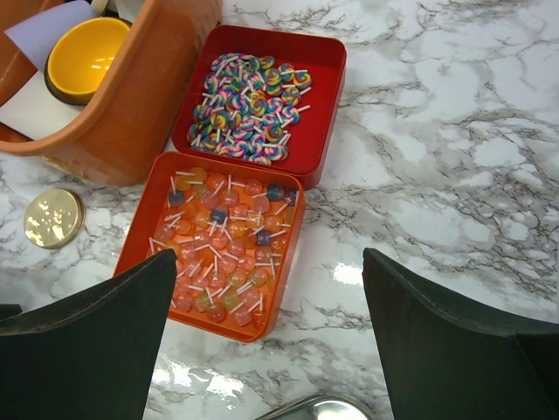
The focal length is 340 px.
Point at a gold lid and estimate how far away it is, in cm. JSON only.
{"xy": [53, 220], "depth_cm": 46.7}
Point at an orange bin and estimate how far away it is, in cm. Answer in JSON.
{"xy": [111, 144], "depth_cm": 36.0}
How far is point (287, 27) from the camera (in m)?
0.506
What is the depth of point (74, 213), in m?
0.468
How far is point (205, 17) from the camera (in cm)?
45.8
